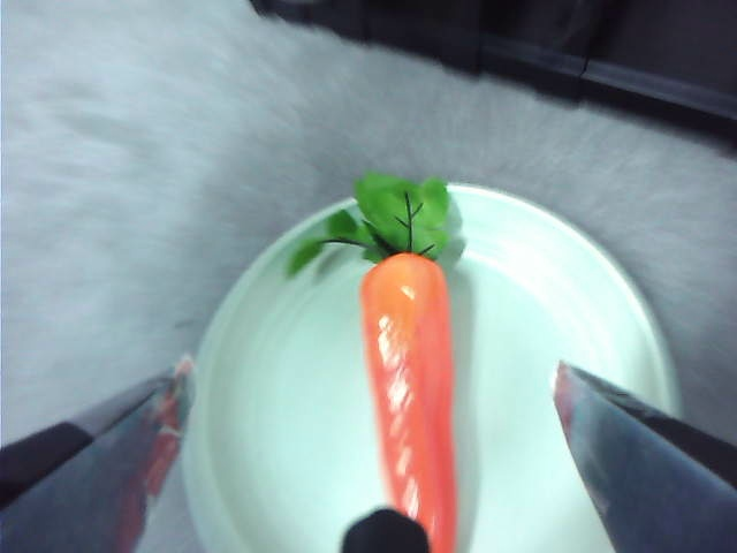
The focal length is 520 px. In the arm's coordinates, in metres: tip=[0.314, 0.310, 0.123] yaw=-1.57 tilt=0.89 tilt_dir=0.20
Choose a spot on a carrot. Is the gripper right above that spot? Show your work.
Carrot: at (409, 369)
Where the gripper would land: (425, 438)
Gap right in the image ≈ -0.004 m
Gap up in the image ≈ 0.025 m
Image right, in the arm's axes = (cos(yaw), sin(yaw)) = (cos(-1.57), sin(-1.57)) = (0.001, -1.000)
Image up, in the arm's axes = (-sin(yaw), cos(yaw)) = (1.000, 0.001)
Move = gap right × image right + gap up × image up = -0.004 × (0.001, -1.000) + 0.025 × (1.000, 0.001) = (0.025, 0.004) m
Target = tip + move = (0.314, 0.310) + (0.025, 0.004) = (0.339, 0.314) m
Length of the move = √(0.025² + 0.004²) = 0.025 m
Lined up (within 0.02 m)? 0.025 ≥ 0.02, so no
